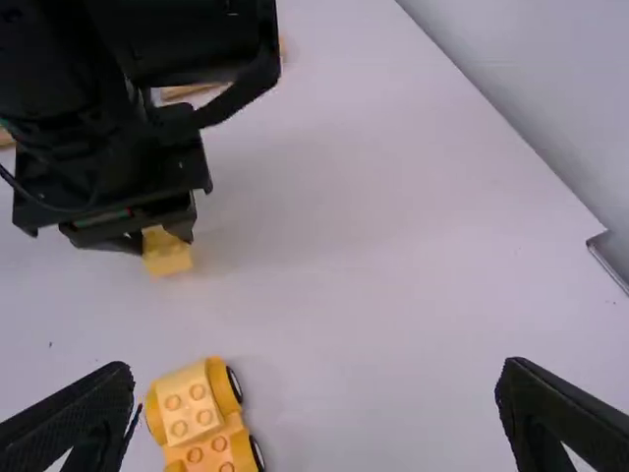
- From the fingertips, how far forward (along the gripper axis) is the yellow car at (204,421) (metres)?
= 0.091
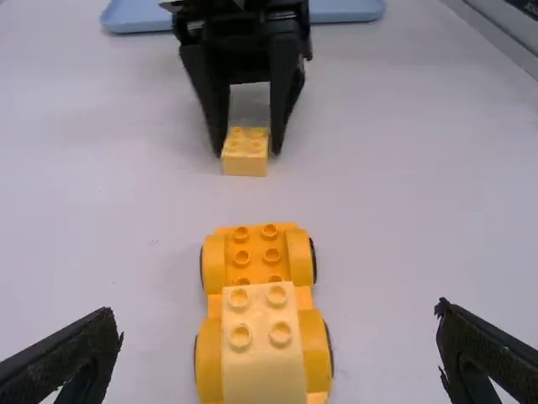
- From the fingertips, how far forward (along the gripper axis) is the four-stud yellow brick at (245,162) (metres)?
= 0.159
